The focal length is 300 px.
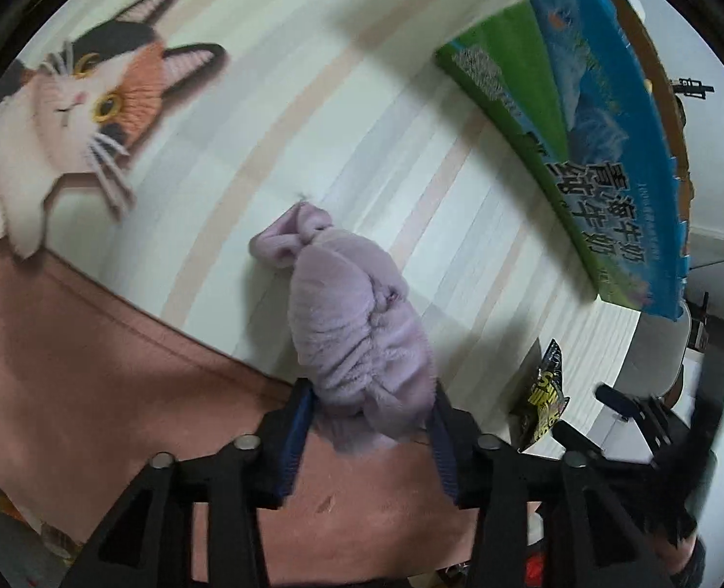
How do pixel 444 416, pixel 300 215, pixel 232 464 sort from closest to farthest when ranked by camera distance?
1. pixel 232 464
2. pixel 444 416
3. pixel 300 215

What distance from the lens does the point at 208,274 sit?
122mm

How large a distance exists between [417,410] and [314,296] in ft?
0.167

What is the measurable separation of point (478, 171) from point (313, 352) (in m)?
0.152

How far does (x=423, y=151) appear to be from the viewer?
0.496 feet

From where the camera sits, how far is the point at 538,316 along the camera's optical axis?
0.756ft

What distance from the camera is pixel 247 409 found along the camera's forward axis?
0.141 metres

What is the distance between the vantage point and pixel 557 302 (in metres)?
0.242

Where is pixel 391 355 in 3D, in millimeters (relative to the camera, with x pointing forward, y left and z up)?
(97, -10, -20)

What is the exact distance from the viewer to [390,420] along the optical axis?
0.091 m

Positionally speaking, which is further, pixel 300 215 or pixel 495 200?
pixel 495 200

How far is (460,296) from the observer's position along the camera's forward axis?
18.3 centimetres

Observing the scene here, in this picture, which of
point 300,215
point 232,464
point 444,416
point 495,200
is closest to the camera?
point 232,464

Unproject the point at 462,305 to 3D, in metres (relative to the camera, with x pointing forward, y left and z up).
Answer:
(0.185, -0.064, -0.007)

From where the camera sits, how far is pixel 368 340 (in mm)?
97

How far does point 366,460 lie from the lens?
180 mm

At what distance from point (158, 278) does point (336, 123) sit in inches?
4.33

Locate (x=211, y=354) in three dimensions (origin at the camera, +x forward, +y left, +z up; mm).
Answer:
(130, 73, -28)

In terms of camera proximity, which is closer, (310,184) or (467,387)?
(310,184)

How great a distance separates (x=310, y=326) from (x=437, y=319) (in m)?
0.102

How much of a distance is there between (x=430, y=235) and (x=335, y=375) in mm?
102

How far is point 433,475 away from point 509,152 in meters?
0.260
